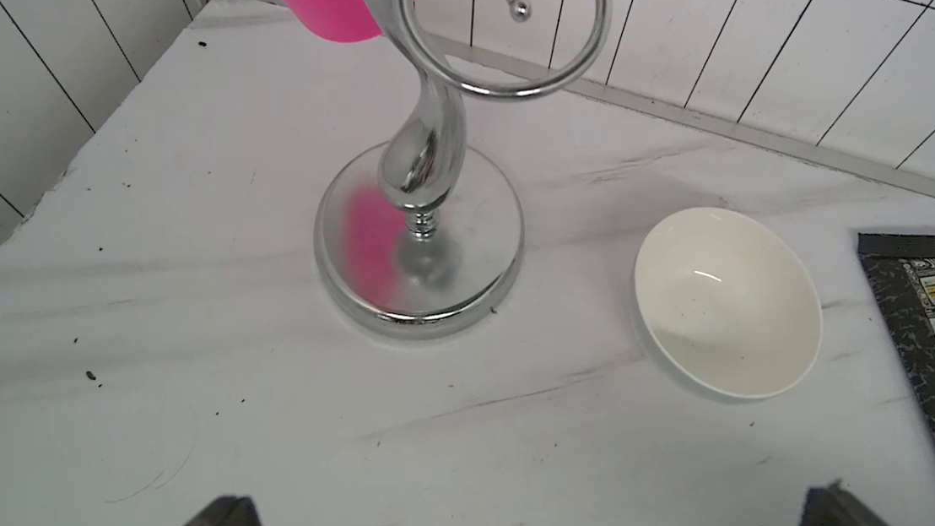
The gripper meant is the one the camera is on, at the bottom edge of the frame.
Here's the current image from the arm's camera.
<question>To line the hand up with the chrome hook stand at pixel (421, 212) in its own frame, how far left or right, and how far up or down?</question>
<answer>Left by 2.3 in / down by 3.3 in</answer>
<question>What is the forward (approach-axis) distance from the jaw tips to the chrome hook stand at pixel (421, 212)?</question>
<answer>10.1 in</answer>
